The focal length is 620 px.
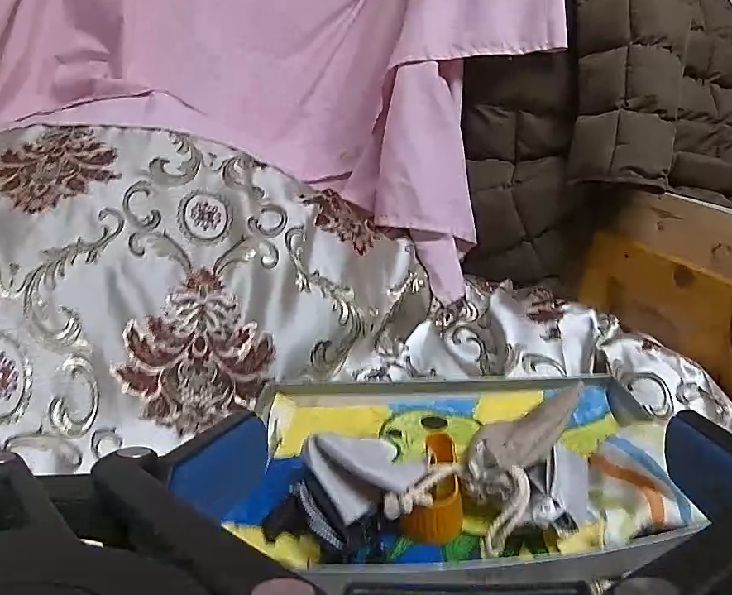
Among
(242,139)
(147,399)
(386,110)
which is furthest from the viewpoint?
(242,139)

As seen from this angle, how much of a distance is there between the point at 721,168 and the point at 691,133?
74 millimetres

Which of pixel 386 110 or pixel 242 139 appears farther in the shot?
pixel 242 139

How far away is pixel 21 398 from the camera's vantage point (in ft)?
1.545

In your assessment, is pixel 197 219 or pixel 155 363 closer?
pixel 155 363

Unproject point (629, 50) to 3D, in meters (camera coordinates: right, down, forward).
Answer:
(0.325, -0.314, 0.685)

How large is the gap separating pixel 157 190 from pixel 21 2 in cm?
51.6

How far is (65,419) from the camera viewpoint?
48.8 cm

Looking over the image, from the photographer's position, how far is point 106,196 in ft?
2.054

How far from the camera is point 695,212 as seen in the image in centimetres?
67.6

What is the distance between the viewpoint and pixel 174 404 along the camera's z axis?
1.857ft

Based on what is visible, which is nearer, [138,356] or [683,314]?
[138,356]

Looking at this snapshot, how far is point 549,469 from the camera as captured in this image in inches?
16.66

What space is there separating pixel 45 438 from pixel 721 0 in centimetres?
114.6

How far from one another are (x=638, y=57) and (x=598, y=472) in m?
0.525

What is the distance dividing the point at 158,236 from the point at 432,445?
1.163ft

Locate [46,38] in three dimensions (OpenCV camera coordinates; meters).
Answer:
(-0.548, -0.412, 0.865)

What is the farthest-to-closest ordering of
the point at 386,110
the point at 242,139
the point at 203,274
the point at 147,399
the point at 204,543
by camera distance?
the point at 242,139
the point at 386,110
the point at 203,274
the point at 147,399
the point at 204,543

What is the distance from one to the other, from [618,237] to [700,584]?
2.521ft

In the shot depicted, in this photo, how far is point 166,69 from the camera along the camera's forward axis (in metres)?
0.903

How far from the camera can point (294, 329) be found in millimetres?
628

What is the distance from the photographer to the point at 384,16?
3.152 feet

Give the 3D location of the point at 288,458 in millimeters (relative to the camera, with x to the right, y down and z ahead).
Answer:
(-70, 139, 522)
